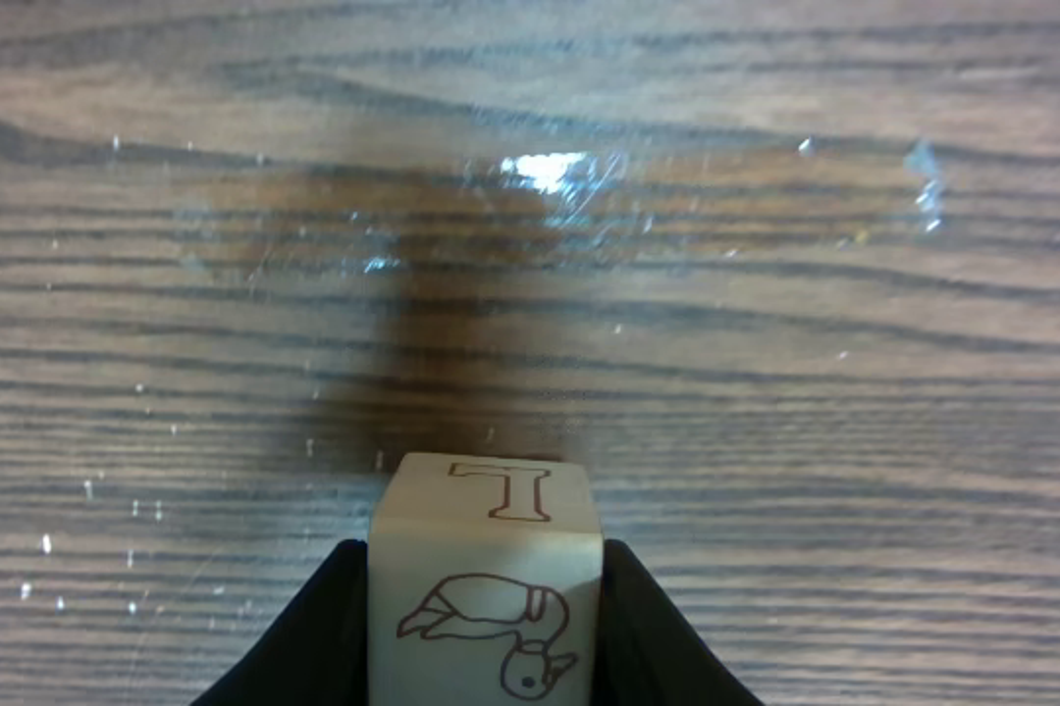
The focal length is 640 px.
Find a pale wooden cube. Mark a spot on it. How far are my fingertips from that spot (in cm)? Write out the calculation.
Where the fingertips would meet: pixel (458, 580), depth ≈ 9.5 cm
Pale wooden cube: pixel (487, 536), depth ≈ 8.1 cm
Ahead = object depth − fingertip depth = 8.1 − 9.5 = -1.4 cm
Right of the fingertips ≈ 0.4 cm
Down from the fingertips ≈ -1.1 cm
Distance = √(ahead² + right² + down²) = √((-1.4)² + 0.4² + (-1.1)²) = 1.8 cm
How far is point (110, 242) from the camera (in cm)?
10.9
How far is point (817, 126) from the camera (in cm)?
10.7
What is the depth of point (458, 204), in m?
0.11
